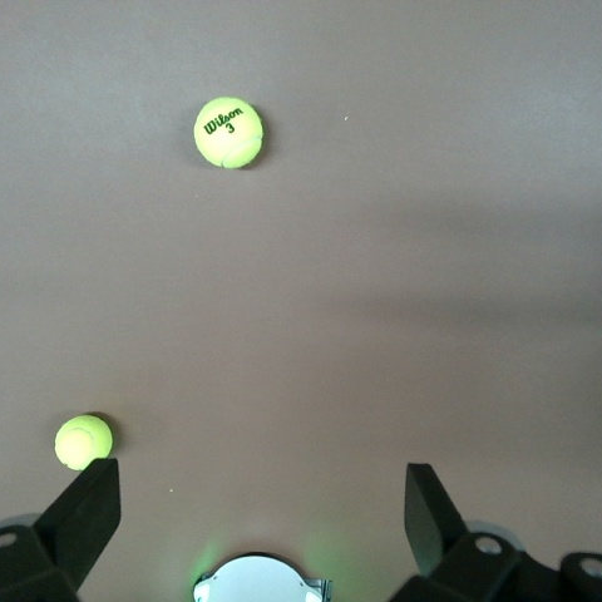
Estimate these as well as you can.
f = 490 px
Estimate depth: the tennis ball at (230, 132). Report lengths in mm. No need to be exact.
466 mm
Confirm or deny: the tennis ball at (230, 132) is wider than 40 mm.
yes
